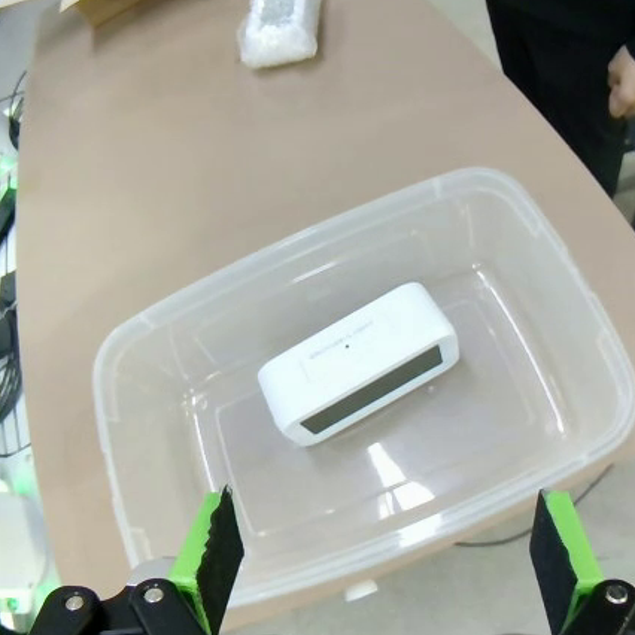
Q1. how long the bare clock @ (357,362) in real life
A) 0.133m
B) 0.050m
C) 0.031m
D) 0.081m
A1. A

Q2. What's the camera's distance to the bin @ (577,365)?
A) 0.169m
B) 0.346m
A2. B

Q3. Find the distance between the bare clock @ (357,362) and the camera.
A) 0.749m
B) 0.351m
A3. B

